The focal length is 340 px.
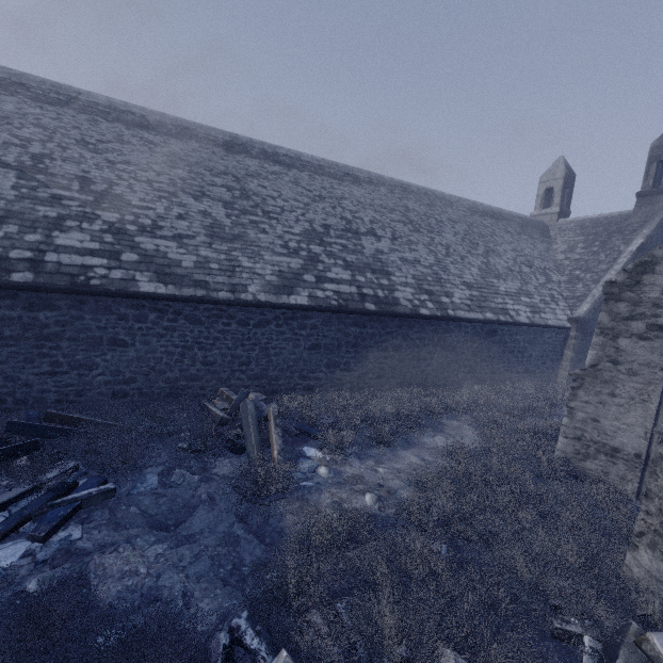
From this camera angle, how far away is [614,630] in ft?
11.8

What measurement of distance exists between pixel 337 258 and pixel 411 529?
8.11 m

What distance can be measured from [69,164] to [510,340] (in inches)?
597

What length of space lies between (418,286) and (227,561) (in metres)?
9.73

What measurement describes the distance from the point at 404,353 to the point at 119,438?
7.91 meters

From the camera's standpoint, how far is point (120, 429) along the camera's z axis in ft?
21.6

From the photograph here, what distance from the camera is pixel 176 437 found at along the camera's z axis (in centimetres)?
636

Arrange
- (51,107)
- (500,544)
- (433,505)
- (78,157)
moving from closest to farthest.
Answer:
(500,544) < (433,505) < (78,157) < (51,107)

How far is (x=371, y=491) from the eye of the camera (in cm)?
576

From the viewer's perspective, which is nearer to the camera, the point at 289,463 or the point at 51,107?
the point at 289,463

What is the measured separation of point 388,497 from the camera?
5.66 m

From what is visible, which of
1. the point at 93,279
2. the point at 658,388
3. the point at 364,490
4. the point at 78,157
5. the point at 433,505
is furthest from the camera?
the point at 78,157

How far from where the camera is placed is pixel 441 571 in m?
3.82

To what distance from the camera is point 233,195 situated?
11275 mm

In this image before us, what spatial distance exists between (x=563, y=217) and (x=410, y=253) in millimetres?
15216

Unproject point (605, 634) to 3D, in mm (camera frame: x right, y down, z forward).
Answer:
(2846, 3142, 3526)

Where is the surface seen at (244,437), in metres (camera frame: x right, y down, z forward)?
(-1.72, 2.10, 6.77)

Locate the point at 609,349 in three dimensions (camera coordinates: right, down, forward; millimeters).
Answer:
(5466, 344, 6692)

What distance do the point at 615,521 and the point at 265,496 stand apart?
5.45 m

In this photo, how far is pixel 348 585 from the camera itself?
3537 mm

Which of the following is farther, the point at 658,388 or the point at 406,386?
the point at 406,386

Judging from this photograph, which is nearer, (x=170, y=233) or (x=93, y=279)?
(x=93, y=279)

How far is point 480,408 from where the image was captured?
10196 millimetres
